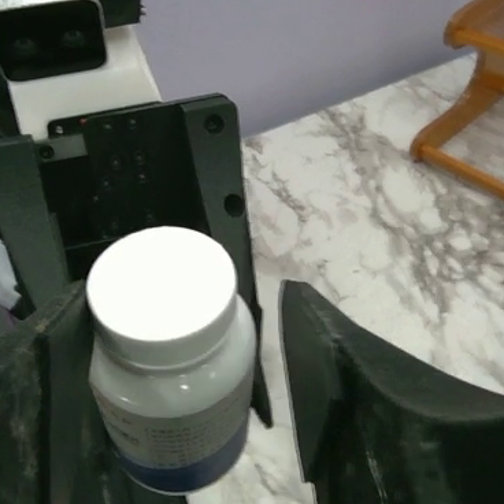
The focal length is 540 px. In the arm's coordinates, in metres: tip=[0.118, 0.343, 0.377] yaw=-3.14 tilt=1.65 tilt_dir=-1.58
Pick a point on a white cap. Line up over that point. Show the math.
White cap: at (162, 286)
Where the gripper would land: (190, 290)
Offset right in the image ~ -0.005 m
Offset up in the image ~ -0.006 m
Image right, in the arm's axes = (cos(yaw), sin(yaw)) = (cos(-3.14), sin(-3.14)) = (-1.000, -0.002)
Image up, in the arm's axes = (-sin(yaw), cos(yaw)) = (0.002, -1.000)
Move = offset right * image right + offset up * image up = -0.005 * (-1.000, -0.002) + (-0.006) * (0.002, -1.000) = (0.005, 0.006) m
Target = tip + move = (0.118, 0.343) + (0.005, 0.006) = (0.123, 0.349) m
Distance to move = sqrt(0.005**2 + 0.006**2) = 0.008 m
Lined up to begin with (within 0.02 m)? 0.008 < 0.02, so yes
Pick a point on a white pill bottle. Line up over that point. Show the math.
White pill bottle: at (174, 344)
Where the gripper would land: (190, 290)
Offset right in the image ~ -0.002 m
Offset up in the image ~ -0.021 m
Image right, in the arm's axes = (cos(yaw), sin(yaw)) = (cos(-3.14), sin(-3.14)) = (-1.000, -0.002)
Image up, in the arm's axes = (-sin(yaw), cos(yaw)) = (0.002, -1.000)
Move = offset right * image right + offset up * image up = -0.002 * (-1.000, -0.002) + (-0.021) * (0.002, -1.000) = (0.002, 0.021) m
Target = tip + move = (0.118, 0.343) + (0.002, 0.021) = (0.120, 0.364) m
Distance to move = sqrt(0.002**2 + 0.021**2) = 0.021 m
Lined up to begin with (within 0.02 m)? 0.021 >= 0.02, so no
